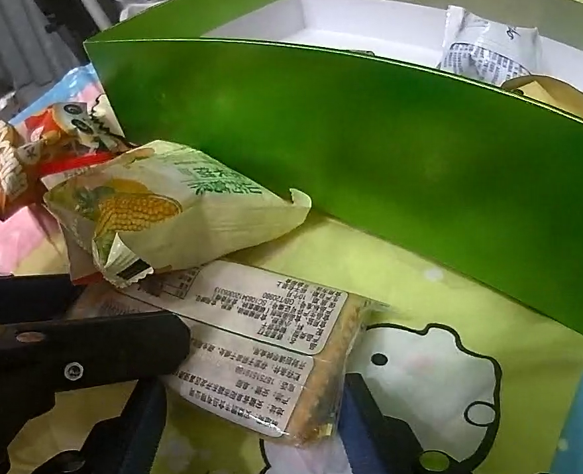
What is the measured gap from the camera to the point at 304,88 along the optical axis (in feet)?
0.422

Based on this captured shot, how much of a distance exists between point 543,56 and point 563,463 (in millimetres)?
251

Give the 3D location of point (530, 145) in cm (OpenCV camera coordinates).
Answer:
(6.3, -2.5, 9.2)

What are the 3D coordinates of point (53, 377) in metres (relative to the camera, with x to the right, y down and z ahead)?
(-0.055, 0.032, 0.079)

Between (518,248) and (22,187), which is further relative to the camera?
(22,187)

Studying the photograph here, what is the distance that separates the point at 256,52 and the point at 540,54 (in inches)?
7.29

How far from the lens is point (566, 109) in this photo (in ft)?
0.377

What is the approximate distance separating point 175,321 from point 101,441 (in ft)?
0.148

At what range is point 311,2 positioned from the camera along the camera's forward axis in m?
0.309

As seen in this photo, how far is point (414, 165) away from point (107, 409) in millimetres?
130

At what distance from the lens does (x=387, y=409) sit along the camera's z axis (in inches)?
4.50

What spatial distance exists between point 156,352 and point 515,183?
11.2 centimetres

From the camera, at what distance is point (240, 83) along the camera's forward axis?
14.4cm

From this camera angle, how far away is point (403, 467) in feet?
0.241

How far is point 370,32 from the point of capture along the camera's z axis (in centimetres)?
30.0

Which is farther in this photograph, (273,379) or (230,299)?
(230,299)

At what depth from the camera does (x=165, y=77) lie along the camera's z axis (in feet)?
0.550

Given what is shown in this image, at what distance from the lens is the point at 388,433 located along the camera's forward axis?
85 mm

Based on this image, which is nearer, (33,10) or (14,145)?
(14,145)

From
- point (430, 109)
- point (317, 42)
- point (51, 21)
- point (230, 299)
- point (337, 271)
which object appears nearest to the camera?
point (430, 109)

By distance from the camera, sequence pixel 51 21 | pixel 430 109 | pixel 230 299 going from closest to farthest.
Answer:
pixel 430 109, pixel 230 299, pixel 51 21

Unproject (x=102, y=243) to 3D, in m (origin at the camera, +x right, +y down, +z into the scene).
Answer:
(-0.057, 0.001, 0.114)

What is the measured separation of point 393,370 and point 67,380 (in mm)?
96
